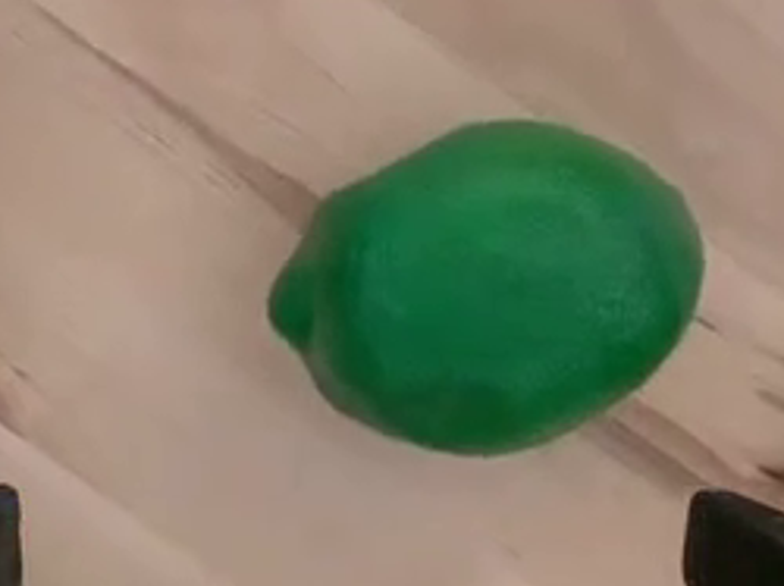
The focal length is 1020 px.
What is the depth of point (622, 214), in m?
0.191
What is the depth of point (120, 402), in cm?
26.1
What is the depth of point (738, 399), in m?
0.246
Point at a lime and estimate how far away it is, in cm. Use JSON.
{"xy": [493, 289], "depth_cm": 19.0}
